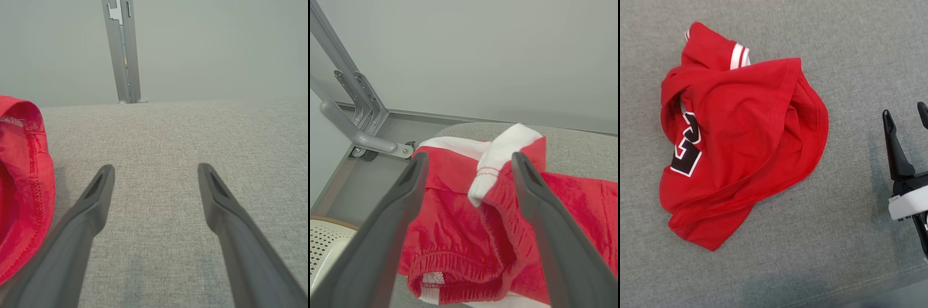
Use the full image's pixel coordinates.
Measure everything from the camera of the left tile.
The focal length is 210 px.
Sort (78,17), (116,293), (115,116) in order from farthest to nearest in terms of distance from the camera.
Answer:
1. (78,17)
2. (115,116)
3. (116,293)

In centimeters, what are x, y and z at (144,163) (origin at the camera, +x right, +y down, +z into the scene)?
(-1.0, 1.0, 22.5)

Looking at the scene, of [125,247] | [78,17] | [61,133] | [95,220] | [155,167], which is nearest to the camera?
[95,220]

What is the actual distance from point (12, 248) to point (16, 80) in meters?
0.655

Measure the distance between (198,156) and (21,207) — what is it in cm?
17.3

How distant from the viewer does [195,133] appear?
272 mm

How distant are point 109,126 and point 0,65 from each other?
0.553m

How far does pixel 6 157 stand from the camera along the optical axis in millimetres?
151

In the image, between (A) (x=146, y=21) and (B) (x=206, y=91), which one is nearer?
(A) (x=146, y=21)

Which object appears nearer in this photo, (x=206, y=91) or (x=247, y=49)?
(x=247, y=49)

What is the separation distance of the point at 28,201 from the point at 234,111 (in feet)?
0.967

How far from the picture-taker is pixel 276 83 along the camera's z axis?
0.665 meters

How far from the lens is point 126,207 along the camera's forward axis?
0.181m

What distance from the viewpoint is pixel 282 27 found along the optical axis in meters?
0.567

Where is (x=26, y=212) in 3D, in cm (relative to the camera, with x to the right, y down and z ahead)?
(-9.8, 4.6, 15.8)

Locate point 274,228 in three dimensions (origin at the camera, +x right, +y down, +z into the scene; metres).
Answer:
(0.093, 0.058, 0.164)

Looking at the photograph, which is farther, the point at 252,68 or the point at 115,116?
the point at 252,68

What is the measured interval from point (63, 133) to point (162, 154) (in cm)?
14.4

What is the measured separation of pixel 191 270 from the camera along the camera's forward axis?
141mm

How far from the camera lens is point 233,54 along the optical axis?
60.9 centimetres

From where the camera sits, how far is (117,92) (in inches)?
26.42

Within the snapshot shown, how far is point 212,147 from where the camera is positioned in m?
0.247

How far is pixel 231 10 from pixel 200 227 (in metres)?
0.596
